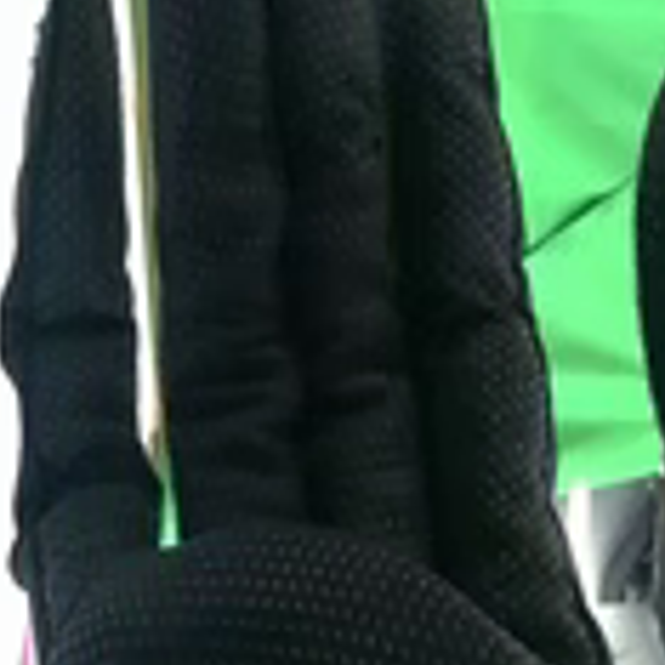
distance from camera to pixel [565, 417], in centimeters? Roughly 116.6 cm.
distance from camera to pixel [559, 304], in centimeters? Roughly 111.8 cm.
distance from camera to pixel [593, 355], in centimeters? Roughly 113.9 cm.
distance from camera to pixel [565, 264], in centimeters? Roughly 110.3 cm.
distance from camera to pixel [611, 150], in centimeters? Roughly 105.0 cm.
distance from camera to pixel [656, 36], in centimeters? Roughly 101.6 cm.
